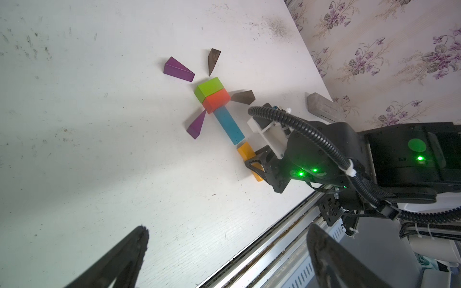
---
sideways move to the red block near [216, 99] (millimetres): left: 26
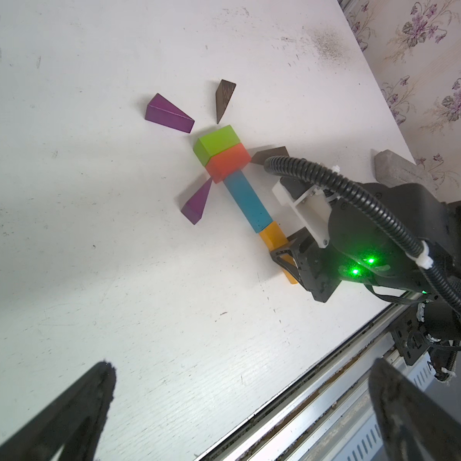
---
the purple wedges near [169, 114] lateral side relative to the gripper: left
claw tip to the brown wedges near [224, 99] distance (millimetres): 392
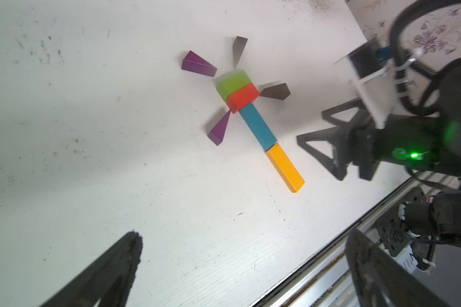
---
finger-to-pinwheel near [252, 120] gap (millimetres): 315
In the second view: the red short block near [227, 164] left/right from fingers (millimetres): left: 21
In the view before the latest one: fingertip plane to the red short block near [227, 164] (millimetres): 302
